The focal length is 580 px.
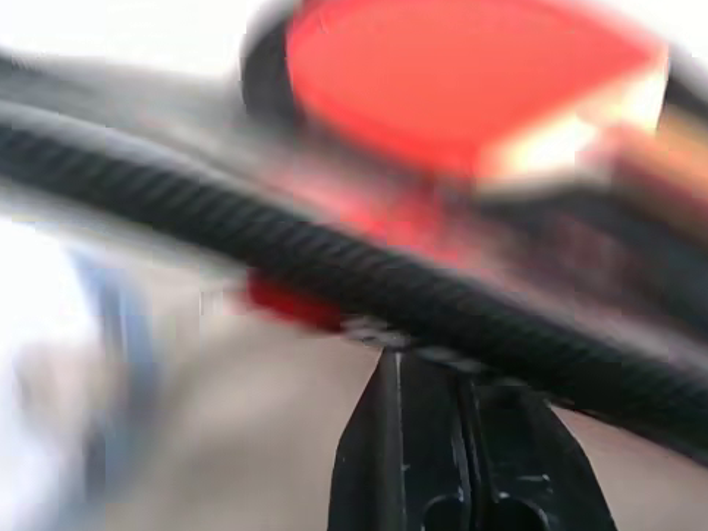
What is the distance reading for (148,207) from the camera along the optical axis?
0.07 metres

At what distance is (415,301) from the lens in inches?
2.77

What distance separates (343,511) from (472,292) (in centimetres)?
3.0

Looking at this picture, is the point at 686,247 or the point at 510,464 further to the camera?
the point at 686,247

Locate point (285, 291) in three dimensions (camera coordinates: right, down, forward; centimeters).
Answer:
(-0.8, 0.3, 7.3)

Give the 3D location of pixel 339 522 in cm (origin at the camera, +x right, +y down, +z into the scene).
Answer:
(-0.2, 2.9, 6.3)

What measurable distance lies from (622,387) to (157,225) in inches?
2.33

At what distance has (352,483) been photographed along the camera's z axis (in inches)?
2.64

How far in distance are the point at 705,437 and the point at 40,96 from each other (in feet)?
0.31

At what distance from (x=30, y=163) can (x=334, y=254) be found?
37 millimetres

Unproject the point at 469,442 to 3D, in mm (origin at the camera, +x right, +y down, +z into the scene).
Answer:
(14, 22, 70)

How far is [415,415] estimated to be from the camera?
74 mm

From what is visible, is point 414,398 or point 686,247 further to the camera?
point 686,247

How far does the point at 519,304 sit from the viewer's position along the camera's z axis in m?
0.07

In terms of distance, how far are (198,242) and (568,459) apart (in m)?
0.05

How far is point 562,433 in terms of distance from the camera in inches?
2.87

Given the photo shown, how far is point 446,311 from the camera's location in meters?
0.07

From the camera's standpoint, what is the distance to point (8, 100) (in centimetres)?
7.2

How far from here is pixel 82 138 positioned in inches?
2.76

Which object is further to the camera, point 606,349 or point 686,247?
point 686,247
